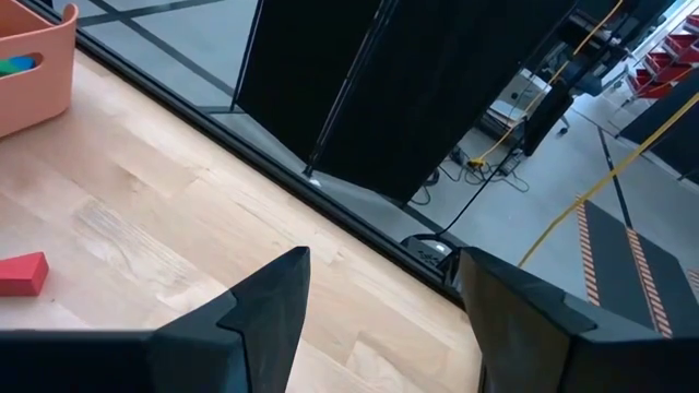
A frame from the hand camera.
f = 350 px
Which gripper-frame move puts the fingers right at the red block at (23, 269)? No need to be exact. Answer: Left by 27cm, down by 9cm, forward by 14cm
